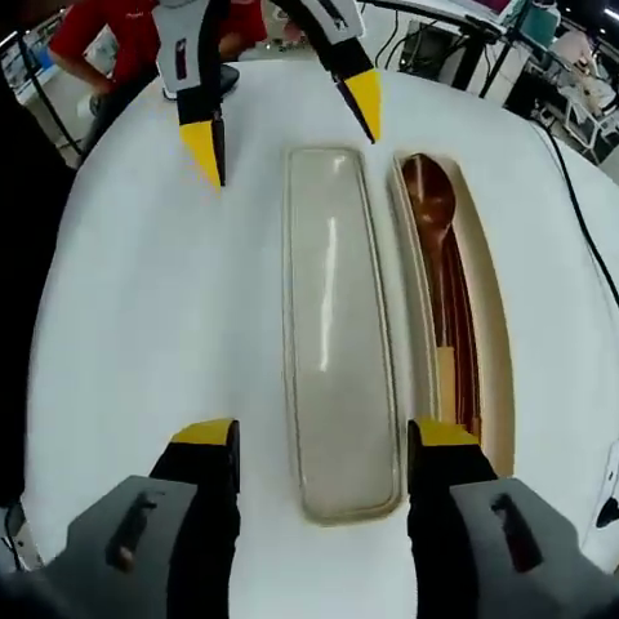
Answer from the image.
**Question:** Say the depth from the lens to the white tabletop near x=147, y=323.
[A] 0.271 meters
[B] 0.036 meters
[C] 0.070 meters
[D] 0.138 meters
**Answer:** D

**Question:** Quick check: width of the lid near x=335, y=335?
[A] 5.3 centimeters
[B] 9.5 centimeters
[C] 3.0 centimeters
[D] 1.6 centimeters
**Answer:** A

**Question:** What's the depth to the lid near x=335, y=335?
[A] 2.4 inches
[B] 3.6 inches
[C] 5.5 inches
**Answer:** C

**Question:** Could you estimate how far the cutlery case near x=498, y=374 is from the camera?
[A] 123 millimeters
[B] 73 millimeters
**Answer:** A

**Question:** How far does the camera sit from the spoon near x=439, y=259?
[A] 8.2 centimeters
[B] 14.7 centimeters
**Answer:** B

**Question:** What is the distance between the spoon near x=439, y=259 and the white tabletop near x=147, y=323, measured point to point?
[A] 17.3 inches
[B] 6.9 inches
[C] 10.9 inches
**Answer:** B

